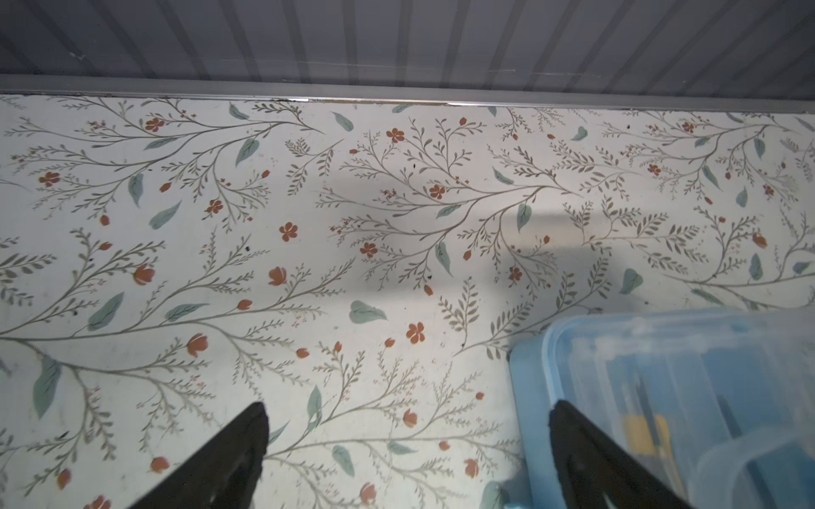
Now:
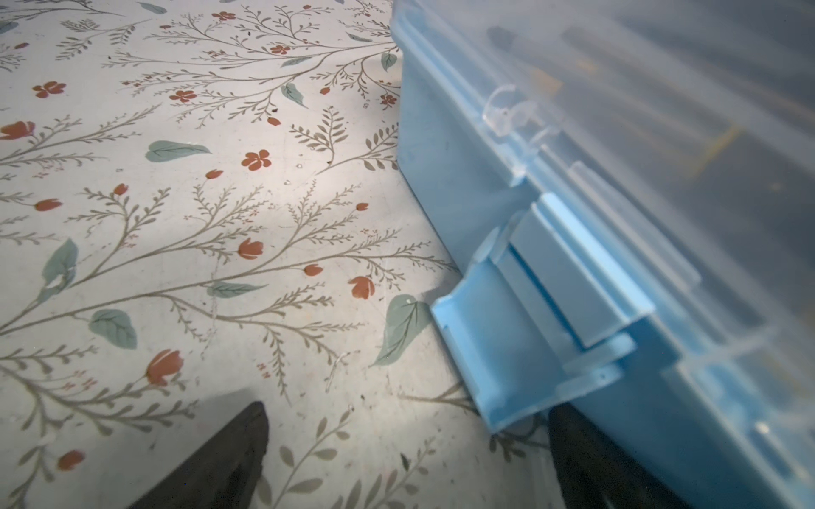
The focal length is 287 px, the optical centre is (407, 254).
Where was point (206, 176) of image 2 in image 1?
[385, 343]
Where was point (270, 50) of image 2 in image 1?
[429, 192]
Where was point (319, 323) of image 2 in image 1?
[444, 487]
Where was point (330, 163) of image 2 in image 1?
[463, 346]
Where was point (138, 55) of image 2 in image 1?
[337, 193]
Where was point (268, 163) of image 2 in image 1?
[422, 337]
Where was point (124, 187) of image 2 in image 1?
[339, 345]
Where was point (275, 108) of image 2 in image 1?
[430, 274]
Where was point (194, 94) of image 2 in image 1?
[375, 248]
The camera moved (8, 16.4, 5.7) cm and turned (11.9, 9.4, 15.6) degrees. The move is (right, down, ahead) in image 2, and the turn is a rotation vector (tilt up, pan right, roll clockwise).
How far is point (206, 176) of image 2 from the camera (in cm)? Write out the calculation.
Same point in image 1: (385, 343)
Lens distortion: small
Corrected for the turn = (385, 343) rotated by (-11.9, -9.4, -15.6) degrees = (369, 426)
Disparity in y = 426 − 176 = 250 px
Pixels from centre = 426 − 254 = 172 px
Depth = (focal length × move down − pixels from centre × move ahead) / disparity = (287 × 16.4 − 172 × 5.7) / 250 = (4706.8 − 980.4) / 250 = 3726.4 / 250 = 14.9 cm
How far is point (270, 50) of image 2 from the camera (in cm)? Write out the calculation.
Same point in image 1: (429, 192)
Lens distortion: small, but non-square pixels can throw off triangulation
Depth ≈ 23.9 cm
